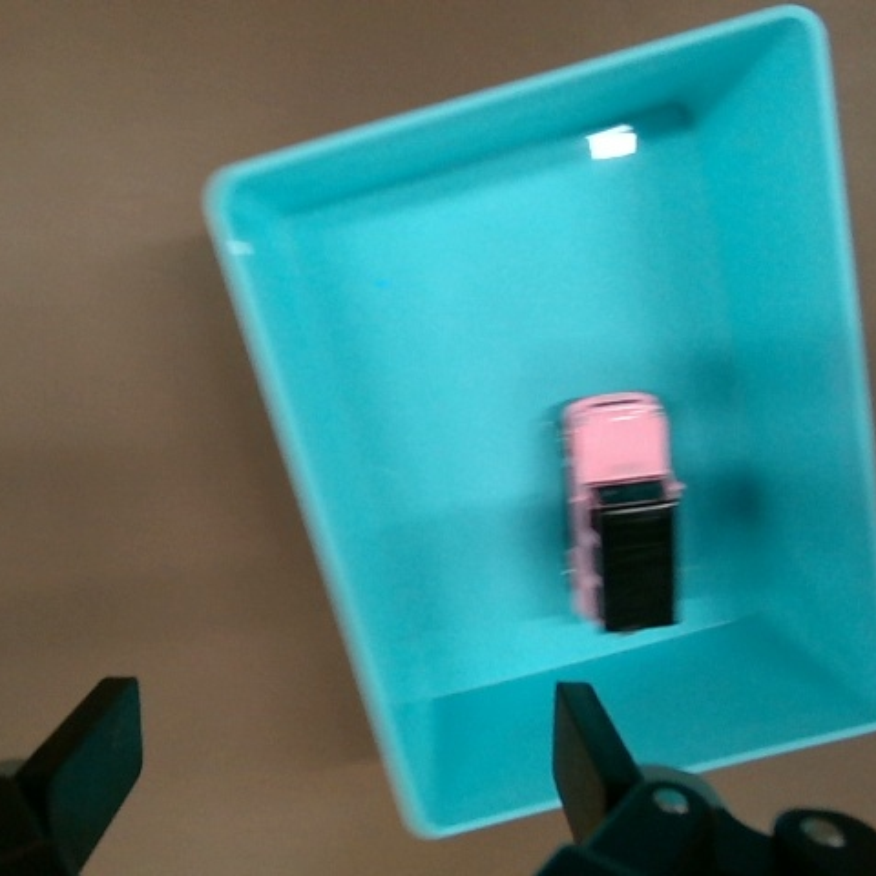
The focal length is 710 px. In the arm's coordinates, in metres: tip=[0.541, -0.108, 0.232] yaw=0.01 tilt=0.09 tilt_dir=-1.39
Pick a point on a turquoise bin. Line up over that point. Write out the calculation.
Turquoise bin: pixel (621, 219)
Spot straight below the gripper: (369, 458)
Offset right in the image ≈ 0.135 m
Offset up in the image ≈ 0.128 m
Image right, in the arm's axes = (cos(yaw), sin(yaw)) = (cos(0.01), sin(0.01)) = (1.000, 0.010)
Image up, in the arm's axes = (-sin(yaw), cos(yaw)) = (-0.010, 1.000)
Move = offset right × image right + offset up × image up = 0.135 × (1.000, 0.010) + 0.128 × (-0.010, 1.000) = (0.134, 0.129) m
Target = tip + move = (0.541, -0.108) + (0.134, 0.129) = (0.675, 0.021) m
Distance to move = √(0.134² + 0.129²) = 0.186 m
Lined up already (within 0.02 m)? 0.186 ≥ 0.02, so no
